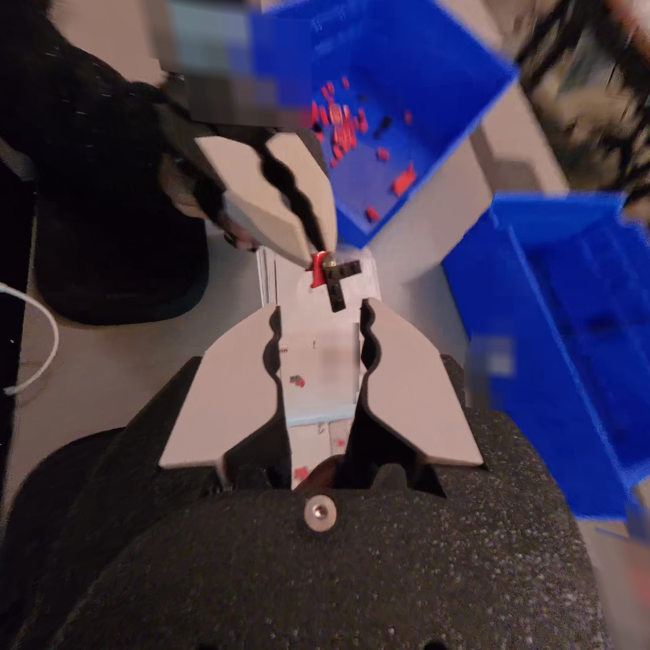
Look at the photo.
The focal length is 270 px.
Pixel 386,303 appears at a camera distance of 31.7 cm.
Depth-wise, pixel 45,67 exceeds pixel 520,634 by 14.4 cm.
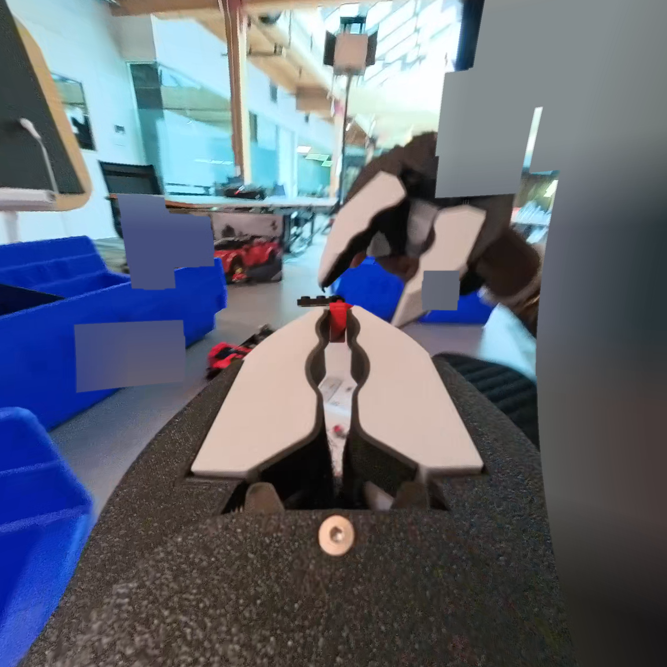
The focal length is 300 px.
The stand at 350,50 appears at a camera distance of 179.4 cm.
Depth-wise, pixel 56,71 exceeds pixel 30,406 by 343.8 cm.
